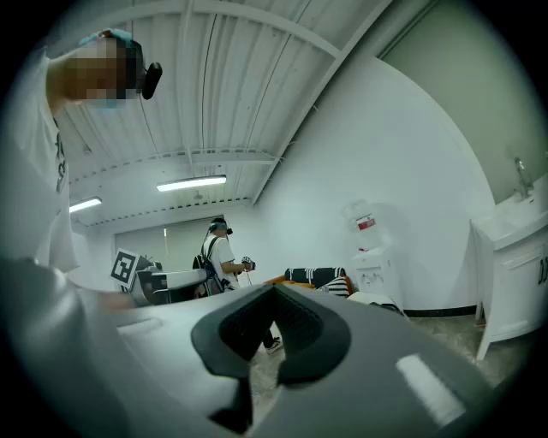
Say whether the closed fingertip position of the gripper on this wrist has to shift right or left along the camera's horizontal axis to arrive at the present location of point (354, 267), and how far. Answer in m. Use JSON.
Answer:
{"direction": "right", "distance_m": 0.740}

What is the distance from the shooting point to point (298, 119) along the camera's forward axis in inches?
61.22

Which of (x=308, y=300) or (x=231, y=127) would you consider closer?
(x=308, y=300)

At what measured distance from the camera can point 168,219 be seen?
2974 millimetres

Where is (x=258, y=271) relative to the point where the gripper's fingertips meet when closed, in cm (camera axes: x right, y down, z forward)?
(-43.4, 136.2, 317.2)

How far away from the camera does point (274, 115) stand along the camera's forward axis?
1.595 m

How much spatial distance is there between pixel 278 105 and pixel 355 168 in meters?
1.345

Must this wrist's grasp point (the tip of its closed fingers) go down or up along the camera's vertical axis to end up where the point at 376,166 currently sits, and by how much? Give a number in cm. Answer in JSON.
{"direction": "up", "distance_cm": 55.2}

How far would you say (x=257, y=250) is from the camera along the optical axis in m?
3.506

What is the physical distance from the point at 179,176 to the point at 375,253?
3.131 metres

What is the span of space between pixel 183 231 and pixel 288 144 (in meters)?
3.424

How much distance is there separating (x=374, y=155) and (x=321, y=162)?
71.4 cm

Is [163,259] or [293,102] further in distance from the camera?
[163,259]

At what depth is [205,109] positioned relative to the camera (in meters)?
1.202

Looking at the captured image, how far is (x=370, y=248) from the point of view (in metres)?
0.967

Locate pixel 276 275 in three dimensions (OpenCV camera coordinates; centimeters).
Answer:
(6.1, 153.0, 327.1)

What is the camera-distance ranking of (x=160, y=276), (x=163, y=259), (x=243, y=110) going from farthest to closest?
(x=163, y=259) → (x=243, y=110) → (x=160, y=276)

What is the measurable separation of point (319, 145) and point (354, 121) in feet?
1.853

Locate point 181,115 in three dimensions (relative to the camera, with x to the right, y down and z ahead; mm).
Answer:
(-1150, -1277, 1135)

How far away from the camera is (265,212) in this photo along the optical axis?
11.522ft

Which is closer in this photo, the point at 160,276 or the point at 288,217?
the point at 160,276

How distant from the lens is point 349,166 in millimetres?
1250

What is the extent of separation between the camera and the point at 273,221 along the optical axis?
10.404 ft

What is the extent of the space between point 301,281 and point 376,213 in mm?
1688

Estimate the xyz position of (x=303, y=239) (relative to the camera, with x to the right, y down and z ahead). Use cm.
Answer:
(50.3, 35.7, 220.0)

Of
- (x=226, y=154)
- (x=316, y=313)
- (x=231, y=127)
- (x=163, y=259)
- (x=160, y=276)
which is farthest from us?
(x=163, y=259)

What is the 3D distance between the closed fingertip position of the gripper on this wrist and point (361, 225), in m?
1.161
